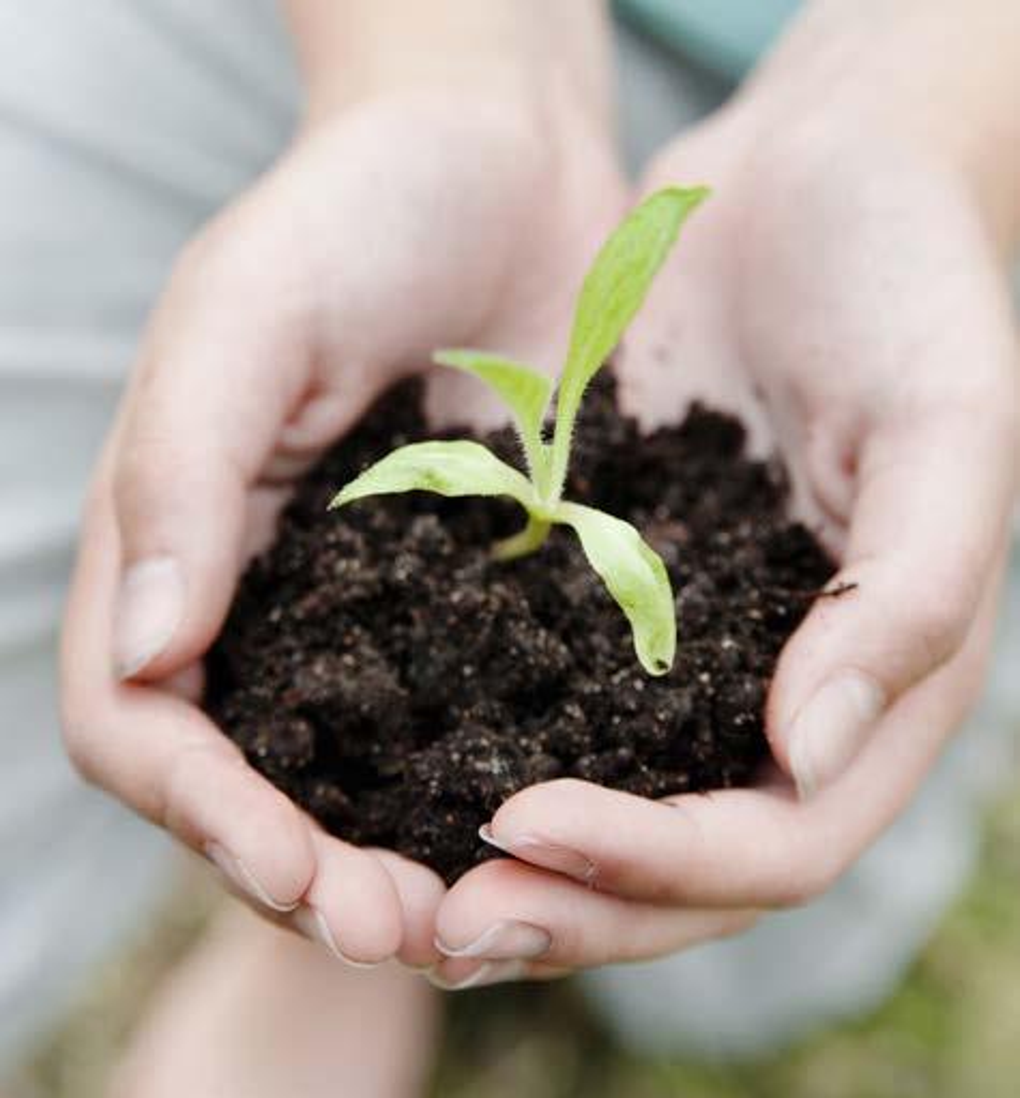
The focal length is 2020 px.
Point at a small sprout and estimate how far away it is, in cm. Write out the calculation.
Pixel: (550, 458)
Edges: (533, 549), (645, 200)
Size in the image = √((645 - 533)² + (549 - 200)²) = 367 px
Physical size ≈ 5.6 cm
Distance = focal length · physical size / size in the image = 2020 · 5.6 / 367 = 30.8 cm
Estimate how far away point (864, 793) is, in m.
0.341
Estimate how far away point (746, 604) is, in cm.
33.6
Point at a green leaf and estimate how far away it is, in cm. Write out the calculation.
Pixel: (615, 301)
Edges: (552, 499), (668, 188)
Size in the image = √((668 - 552)² + (499 - 188)²) = 332 px
Physical size ≈ 5.1 cm
Distance = focal length · physical size / size in the image = 2020 · 5.1 / 332 = 31.0 cm
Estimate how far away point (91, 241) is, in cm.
43.7
